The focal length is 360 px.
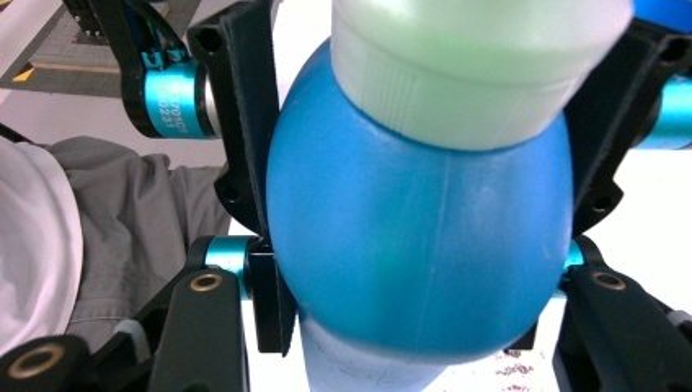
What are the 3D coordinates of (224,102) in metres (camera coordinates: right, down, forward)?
(-0.022, -0.017, 0.064)

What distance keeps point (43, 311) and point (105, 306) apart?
1.54 inches

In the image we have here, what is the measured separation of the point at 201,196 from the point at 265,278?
0.33m

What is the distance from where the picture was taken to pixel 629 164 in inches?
14.07

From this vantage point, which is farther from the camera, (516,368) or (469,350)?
(516,368)

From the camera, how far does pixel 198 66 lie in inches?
2.81

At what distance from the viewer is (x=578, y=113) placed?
0.06 meters

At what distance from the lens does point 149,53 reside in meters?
0.07

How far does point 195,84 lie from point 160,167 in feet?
1.15

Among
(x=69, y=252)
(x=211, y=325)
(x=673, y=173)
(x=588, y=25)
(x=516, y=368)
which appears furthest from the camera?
(x=673, y=173)

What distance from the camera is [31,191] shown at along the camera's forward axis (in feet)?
0.98

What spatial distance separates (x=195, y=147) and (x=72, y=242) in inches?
35.78

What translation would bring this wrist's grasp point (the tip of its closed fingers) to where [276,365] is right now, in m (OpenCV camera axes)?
(-0.062, 0.123, 0.158)

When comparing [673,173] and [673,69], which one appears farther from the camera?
[673,173]

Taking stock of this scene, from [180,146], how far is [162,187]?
88.7 centimetres

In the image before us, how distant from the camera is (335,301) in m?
0.05

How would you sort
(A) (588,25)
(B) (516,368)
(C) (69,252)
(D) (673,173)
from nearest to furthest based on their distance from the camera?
1. (A) (588,25)
2. (B) (516,368)
3. (C) (69,252)
4. (D) (673,173)

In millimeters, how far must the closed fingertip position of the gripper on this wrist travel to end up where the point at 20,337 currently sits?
296

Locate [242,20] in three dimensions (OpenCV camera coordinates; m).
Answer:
(-0.017, -0.028, 0.057)

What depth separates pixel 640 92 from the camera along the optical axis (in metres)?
0.05

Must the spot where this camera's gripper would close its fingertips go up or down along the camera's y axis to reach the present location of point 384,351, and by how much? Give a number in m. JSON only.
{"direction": "down", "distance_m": 0.017}

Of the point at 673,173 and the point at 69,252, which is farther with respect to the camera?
the point at 673,173

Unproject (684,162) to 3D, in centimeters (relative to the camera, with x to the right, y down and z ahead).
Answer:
(34.3, -3.4, 35.7)

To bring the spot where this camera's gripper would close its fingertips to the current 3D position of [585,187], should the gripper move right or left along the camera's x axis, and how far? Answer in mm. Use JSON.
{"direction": "right", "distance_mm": 35}

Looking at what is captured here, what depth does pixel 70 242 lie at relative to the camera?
298 mm

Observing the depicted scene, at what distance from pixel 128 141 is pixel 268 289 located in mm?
1316

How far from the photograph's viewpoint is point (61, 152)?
35.7 cm
